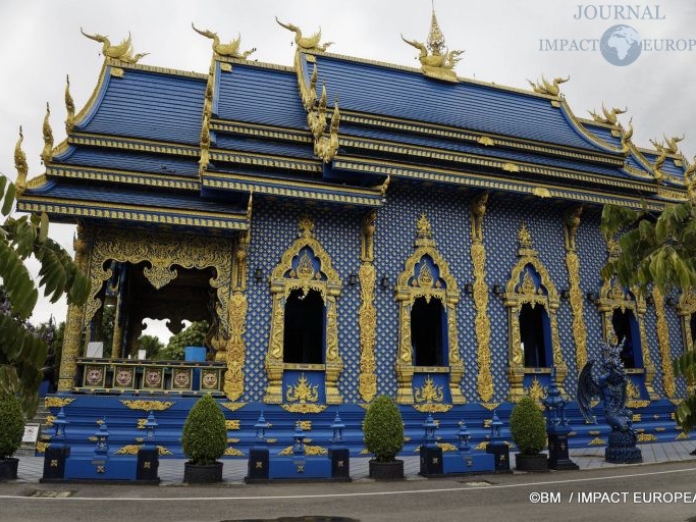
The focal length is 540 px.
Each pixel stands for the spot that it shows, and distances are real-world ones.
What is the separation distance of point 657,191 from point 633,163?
3089 mm

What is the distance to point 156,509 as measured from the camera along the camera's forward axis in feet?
23.0

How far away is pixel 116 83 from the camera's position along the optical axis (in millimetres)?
16232

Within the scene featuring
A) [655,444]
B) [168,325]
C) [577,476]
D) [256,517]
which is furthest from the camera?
[168,325]

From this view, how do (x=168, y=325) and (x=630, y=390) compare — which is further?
(x=168, y=325)

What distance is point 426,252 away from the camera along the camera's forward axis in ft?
45.8

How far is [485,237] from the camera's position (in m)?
14.8

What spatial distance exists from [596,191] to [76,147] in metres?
14.2

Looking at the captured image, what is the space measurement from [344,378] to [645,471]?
6.39m

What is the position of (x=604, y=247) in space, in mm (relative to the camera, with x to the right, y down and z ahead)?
(7714, -414, 16238)

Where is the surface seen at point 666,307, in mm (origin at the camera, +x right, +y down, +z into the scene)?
(9908, 1440, 16825)

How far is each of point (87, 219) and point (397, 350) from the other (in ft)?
25.2

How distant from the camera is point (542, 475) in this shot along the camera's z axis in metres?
10.2

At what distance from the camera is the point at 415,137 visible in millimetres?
15859

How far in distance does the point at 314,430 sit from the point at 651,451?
846 cm

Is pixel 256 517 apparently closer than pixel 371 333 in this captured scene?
Yes

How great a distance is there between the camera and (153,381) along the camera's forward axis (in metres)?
11.6

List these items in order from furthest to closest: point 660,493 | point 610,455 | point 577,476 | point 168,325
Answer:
point 168,325
point 610,455
point 577,476
point 660,493

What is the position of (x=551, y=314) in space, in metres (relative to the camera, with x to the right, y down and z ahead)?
(5.60, 1.47, 14.82)

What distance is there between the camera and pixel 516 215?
1535 cm

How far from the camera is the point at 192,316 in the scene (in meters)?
18.6

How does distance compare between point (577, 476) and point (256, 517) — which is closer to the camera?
point (256, 517)

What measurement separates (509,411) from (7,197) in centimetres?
1246
